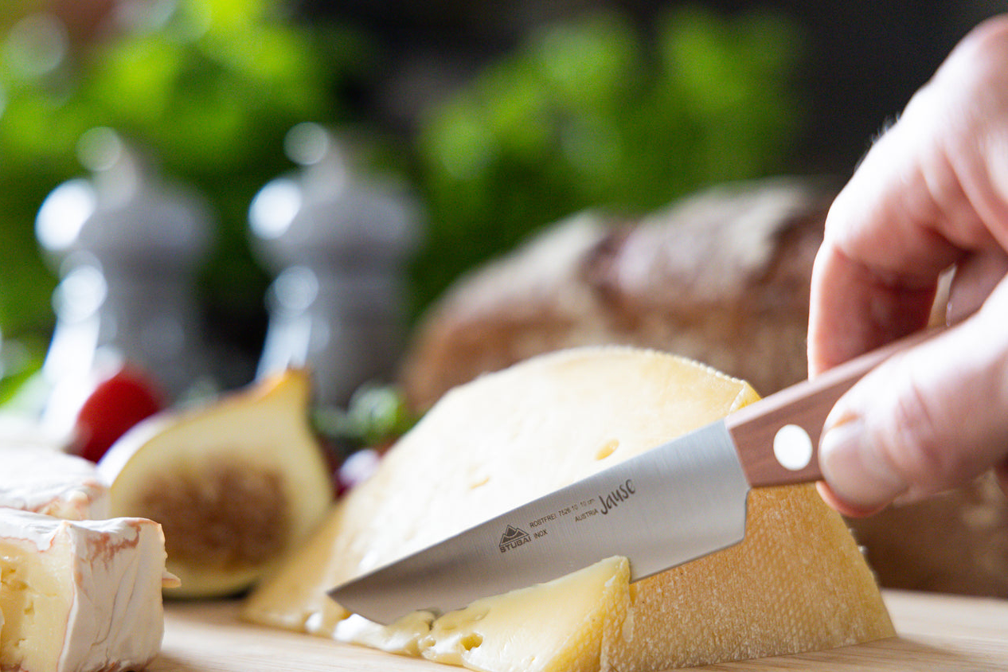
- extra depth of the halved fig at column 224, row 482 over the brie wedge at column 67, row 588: 12.2cm.
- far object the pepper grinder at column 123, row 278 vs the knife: The pepper grinder.
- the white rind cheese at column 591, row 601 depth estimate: 36.1cm.
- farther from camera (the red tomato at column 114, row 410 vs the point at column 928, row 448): The red tomato at column 114, row 410.
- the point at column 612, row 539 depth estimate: 36.3cm.
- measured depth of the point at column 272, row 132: 80.5cm.
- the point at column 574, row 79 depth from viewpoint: 82.9cm.
